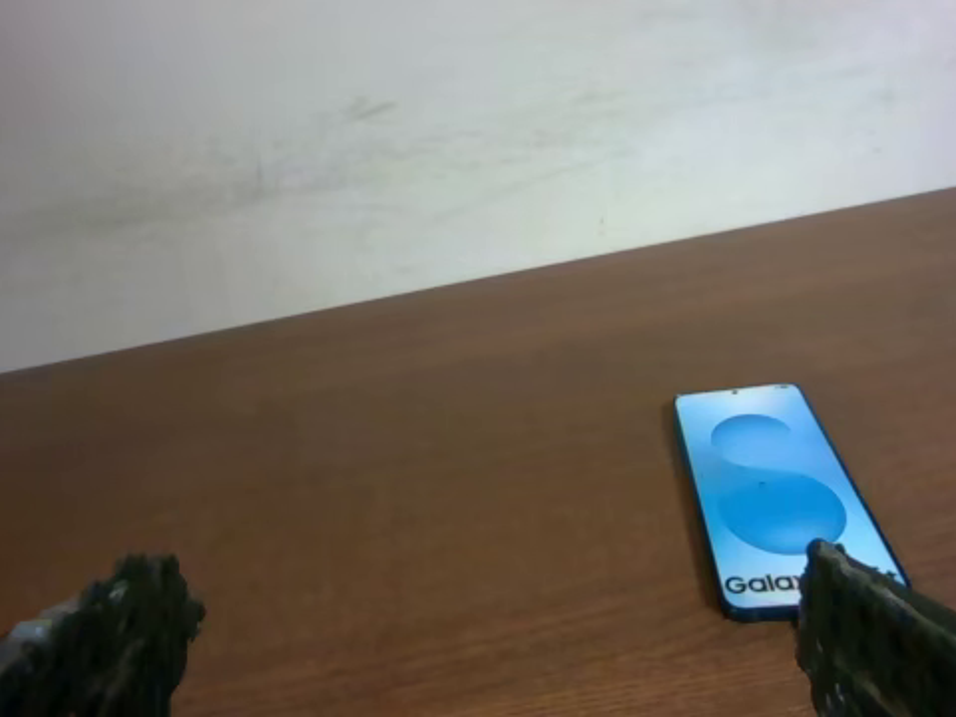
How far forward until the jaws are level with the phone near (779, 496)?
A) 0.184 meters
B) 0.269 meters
A) 0.184 meters
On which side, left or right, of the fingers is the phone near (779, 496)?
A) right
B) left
A) right
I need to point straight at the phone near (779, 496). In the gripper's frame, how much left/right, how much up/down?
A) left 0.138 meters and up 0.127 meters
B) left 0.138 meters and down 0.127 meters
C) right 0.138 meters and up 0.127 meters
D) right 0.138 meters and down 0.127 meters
D) right 0.138 meters and down 0.127 meters
